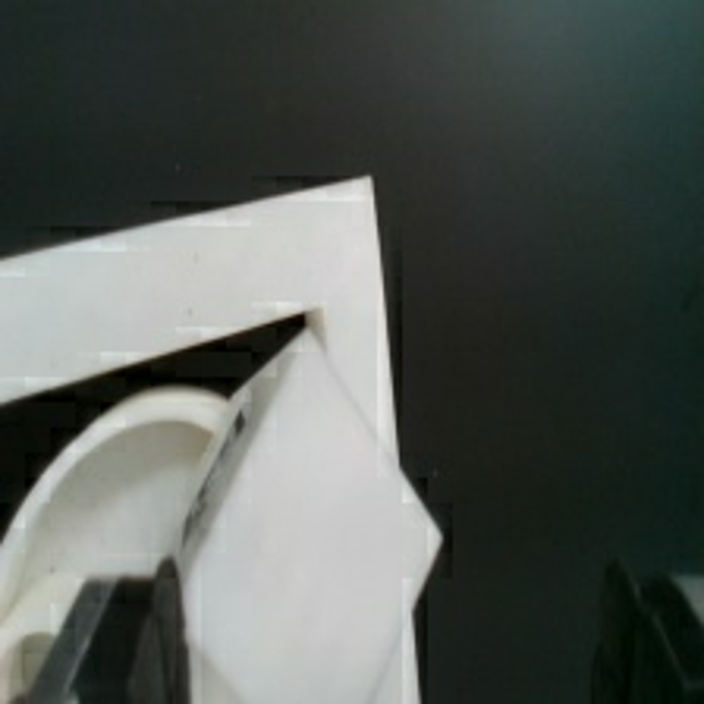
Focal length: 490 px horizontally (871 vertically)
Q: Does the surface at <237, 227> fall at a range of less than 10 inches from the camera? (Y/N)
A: Y
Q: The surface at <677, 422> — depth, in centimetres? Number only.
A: 23.7
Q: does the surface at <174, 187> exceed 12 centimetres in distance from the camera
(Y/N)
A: Y
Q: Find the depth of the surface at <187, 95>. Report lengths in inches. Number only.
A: 6.6
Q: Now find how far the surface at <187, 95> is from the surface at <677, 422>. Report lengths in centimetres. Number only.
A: 23.1
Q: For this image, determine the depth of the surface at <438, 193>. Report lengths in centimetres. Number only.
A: 19.7
